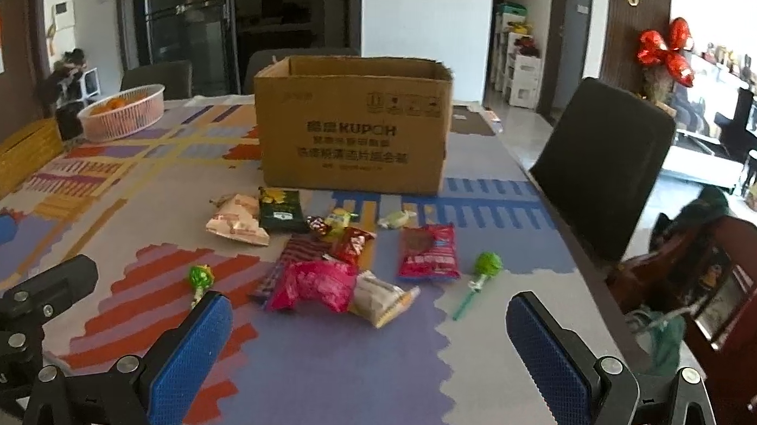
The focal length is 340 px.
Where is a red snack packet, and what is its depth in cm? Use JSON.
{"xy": [429, 257], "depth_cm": 30.3}
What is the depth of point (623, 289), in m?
0.361
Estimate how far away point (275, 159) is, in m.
0.409
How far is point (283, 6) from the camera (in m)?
3.270
